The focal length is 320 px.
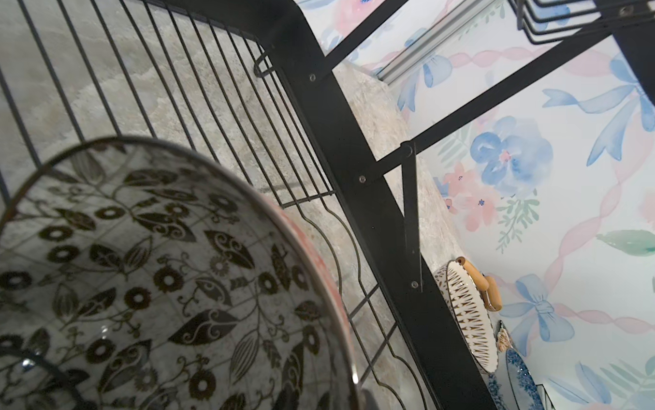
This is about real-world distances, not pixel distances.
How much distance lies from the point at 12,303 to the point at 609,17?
0.297m

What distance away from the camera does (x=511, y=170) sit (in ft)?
2.213

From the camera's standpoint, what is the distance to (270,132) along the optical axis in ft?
0.929

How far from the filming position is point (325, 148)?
294mm

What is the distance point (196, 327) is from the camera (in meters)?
0.123

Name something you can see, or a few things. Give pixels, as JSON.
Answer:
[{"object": "blue floral bowl", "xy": [527, 405]}]

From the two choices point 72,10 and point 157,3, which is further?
point 157,3

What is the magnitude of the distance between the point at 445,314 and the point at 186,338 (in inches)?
8.17

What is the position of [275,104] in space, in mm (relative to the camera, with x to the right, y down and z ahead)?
(-46, -83, 294)

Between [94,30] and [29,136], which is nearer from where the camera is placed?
[29,136]

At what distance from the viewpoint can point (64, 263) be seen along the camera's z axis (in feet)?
0.345

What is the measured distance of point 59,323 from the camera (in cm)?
11.2

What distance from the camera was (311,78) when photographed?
0.290 m

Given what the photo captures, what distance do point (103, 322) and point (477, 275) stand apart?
575mm

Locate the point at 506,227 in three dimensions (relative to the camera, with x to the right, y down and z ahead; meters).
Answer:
(0.381, 0.047, 0.689)

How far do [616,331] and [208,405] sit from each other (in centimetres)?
79.7

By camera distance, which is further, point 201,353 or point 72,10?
point 72,10

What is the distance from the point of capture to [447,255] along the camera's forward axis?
21.71 inches
